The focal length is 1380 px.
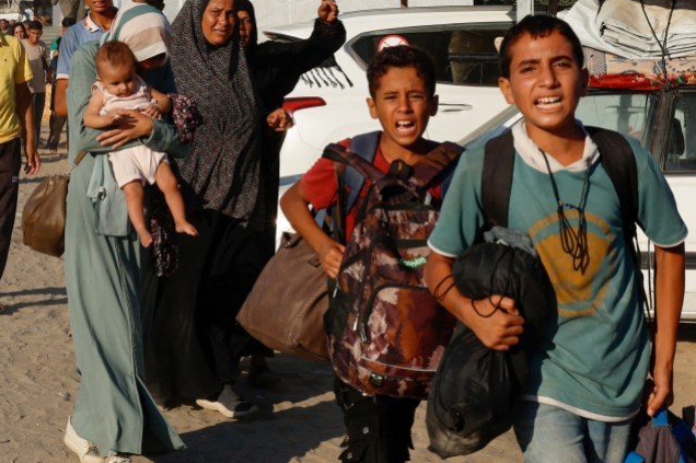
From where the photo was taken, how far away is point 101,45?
5.07 metres

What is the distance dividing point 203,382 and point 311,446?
633 millimetres

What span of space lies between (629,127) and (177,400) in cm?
290

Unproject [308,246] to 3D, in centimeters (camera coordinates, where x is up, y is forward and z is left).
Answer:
(-5, 412, 12)

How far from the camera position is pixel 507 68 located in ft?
10.6

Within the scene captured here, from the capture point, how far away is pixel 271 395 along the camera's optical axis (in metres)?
6.75

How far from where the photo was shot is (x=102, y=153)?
5086 mm

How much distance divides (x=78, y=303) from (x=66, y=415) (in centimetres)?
142

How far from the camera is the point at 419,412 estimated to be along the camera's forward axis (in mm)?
6540

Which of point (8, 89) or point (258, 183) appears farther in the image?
point (8, 89)

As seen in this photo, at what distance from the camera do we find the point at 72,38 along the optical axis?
721cm

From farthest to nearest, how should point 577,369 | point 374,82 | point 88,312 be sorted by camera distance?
point 88,312 > point 374,82 > point 577,369

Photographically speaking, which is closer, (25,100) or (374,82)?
(374,82)

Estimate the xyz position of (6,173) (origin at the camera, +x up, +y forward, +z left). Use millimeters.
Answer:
(369, 8766, 2177)

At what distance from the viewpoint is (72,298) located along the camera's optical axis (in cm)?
509

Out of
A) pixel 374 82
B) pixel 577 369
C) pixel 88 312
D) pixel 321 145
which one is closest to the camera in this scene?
pixel 577 369

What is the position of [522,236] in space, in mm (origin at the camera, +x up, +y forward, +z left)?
(-12, 3060, -385)

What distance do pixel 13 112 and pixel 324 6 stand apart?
3797 mm

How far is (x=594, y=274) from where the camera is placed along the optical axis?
10.0ft

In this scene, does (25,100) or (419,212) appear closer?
(419,212)

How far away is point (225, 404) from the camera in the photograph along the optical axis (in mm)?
6285

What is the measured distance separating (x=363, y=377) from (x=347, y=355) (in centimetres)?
8

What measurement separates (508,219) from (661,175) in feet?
1.19
